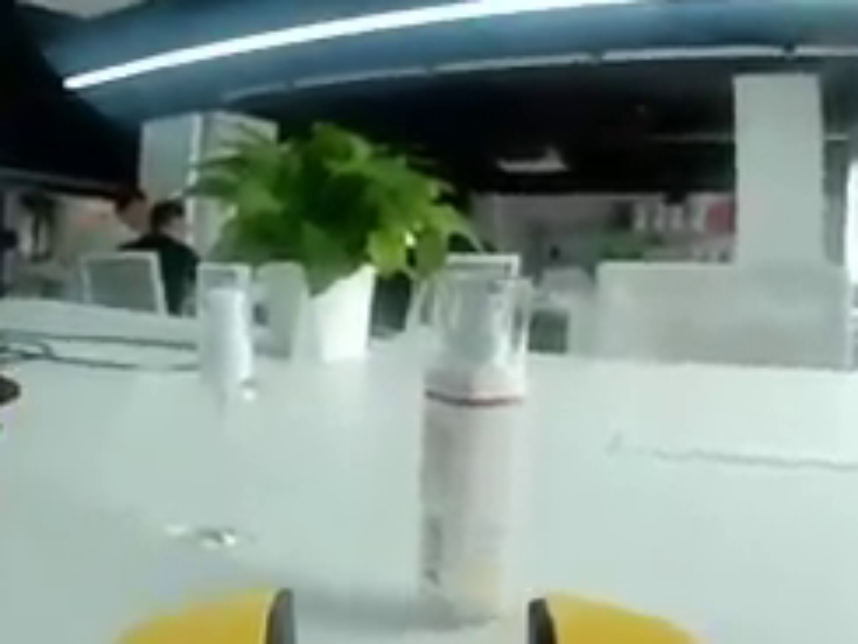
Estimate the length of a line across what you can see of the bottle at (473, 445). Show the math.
Actual span: about 3.5 cm
Edges: (422, 445), (527, 447)
Span in the image = sqrt((527 - 422)^2 + (447 - 445)^2) = 105 px
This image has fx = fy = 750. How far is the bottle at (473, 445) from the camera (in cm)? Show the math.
Depth = focal length * actual span / span in the image = 750 * 3.5 / 105 = 25.0 cm
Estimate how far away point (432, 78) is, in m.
4.95
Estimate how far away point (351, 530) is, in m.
0.33
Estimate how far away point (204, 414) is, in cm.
56.9
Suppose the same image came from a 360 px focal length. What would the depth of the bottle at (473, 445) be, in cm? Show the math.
Depth = focal length * actual span / span in the image = 360 * 3.5 / 105 = 12.0 cm
